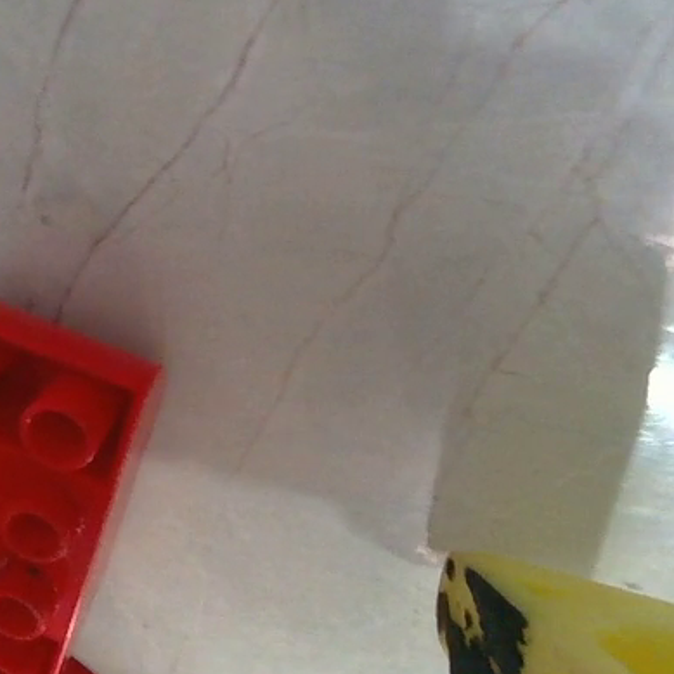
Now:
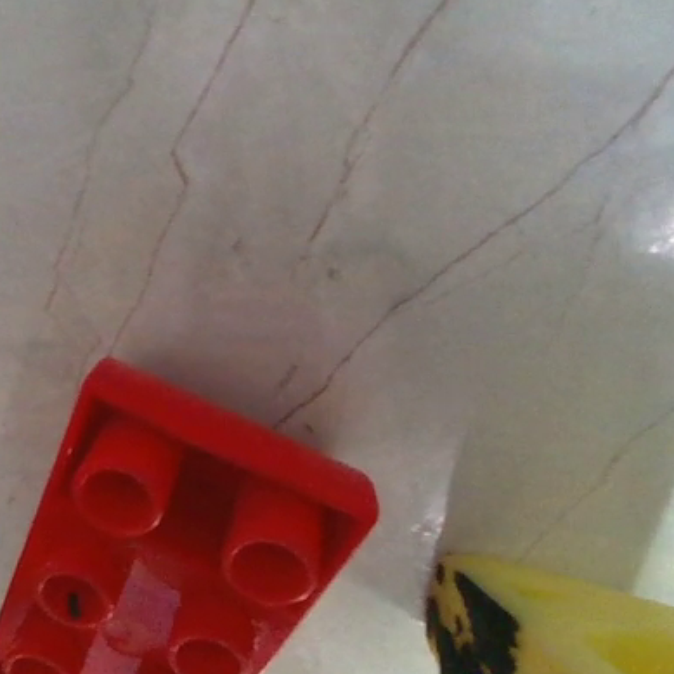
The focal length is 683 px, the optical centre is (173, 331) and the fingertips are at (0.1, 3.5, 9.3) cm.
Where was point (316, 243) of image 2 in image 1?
[27, 193]
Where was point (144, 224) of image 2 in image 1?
out of view
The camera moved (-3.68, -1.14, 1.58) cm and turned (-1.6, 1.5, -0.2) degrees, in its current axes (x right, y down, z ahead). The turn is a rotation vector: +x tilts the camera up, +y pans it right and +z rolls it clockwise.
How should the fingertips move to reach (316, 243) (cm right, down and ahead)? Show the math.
Match in image 1: (27, 193)
Lens distortion: small
Without the rotation = (27, 193) rotated by (1.6, -1.5, 0.2) degrees = (8, 172)
Shift in x = 8 - 316 = -308 px
Pixels from centre = 8 - 173 = -165 px
Depth = (focal length × move right - pixels from centre × move ahead) / shift = (683 × (-3.68) - (-165) × 1.58) / (-308) = (-2513.44 - (-260.7)) / (-308) = -2252.74 / (-308) = 7.3 cm
Right of the camera = (x - centre x) × depth / focal length = (316 - 173) × 7.3 / 683 = 1.5 cm
Down from the camera = (y - centre y) × depth / focal length = (243 - 331) × 7.3 / 683 = -0.9 cm
Offset = (right, down, depth) - fingertips = (1.5, -0.9, 7.3) - (0.1, 3.5, 9.3) = (1.4, -4.4, -2.0) cm
Would closing now pinch that exact spot? no
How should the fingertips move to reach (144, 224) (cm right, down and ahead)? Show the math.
Match in image 1: out of view, so can't triangulate
Depth by eye ≈ 7.7 cm
Right of the camera = (x - centre x) × depth / focal length = (144 - 173) × 7.7 / 683 = -0.3 cm
Down from the camera = (y - centre y) × depth / focal length = (224 - 331) × 7.7 / 683 = -1.2 cm
Offset = (right, down, depth) - fingertips = (-0.3, -1.2, 7.7) - (0.1, 3.5, 9.3) = (-0.4, -4.7, -1.6) cm
Would closing now pinch that exact spot? no
